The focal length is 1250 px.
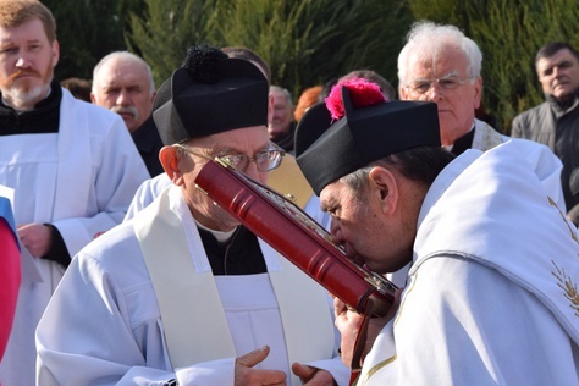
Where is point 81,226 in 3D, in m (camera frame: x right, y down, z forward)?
(-0.91, 0.15, 5.43)

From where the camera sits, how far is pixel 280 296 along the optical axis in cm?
353

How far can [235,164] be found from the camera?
348cm

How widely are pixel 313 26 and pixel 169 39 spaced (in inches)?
90.1

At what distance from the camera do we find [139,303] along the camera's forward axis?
339cm

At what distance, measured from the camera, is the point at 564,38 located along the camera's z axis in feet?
35.8

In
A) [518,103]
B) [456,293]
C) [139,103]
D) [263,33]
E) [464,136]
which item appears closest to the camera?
[456,293]

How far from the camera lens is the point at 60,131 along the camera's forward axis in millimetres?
5789

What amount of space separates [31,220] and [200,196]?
93.3 inches

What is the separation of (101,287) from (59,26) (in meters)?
14.6

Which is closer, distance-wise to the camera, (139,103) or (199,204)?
(199,204)

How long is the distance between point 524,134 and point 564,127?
350 millimetres

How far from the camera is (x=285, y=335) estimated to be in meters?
3.53

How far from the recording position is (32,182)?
5730 millimetres

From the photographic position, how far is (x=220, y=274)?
3555 mm

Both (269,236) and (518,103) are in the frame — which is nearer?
(269,236)

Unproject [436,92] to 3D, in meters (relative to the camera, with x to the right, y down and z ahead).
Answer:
(0.63, -0.43, 5.37)

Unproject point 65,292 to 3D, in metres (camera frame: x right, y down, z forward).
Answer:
(-0.61, 0.27, 3.38)

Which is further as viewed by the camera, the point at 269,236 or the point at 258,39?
the point at 258,39

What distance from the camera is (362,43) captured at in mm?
14166

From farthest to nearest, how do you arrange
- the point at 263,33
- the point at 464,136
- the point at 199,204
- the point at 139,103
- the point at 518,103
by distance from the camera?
the point at 263,33 → the point at 518,103 → the point at 139,103 → the point at 464,136 → the point at 199,204

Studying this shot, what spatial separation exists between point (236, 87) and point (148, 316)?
0.70 m

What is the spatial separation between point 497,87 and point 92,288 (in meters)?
8.58
